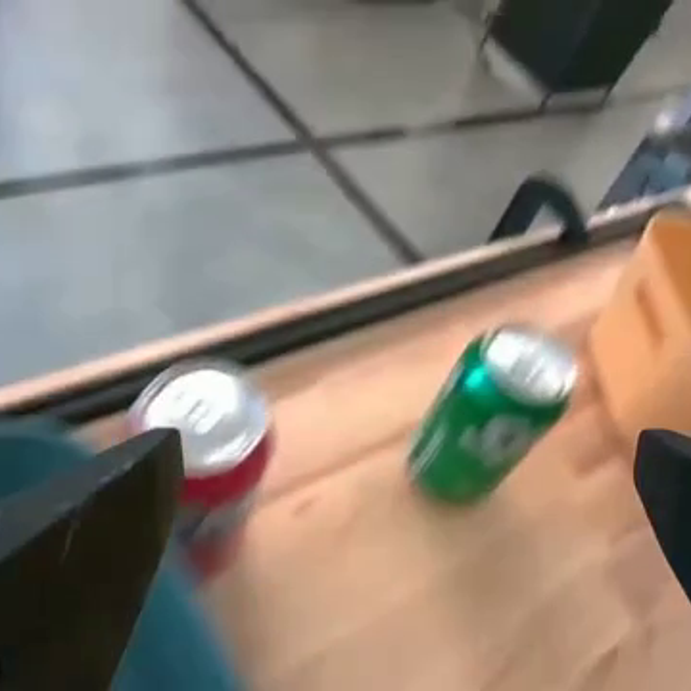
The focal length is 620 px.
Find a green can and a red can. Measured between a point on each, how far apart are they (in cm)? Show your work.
Green can: at (503, 396), depth ≈ 33.1 cm
Red can: at (206, 402), depth ≈ 26.9 cm
Difference across the image ≈ 14.3 cm
Depth difference = 33.1 − 26.9 = 6.2 cm
Straight-line distance = √(difference across the image² + depth difference²) = √(14.3² + 6.2²) = 15.6 cm
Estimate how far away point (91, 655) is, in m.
0.079
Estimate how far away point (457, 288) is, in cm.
55.4
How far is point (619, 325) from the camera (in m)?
0.500
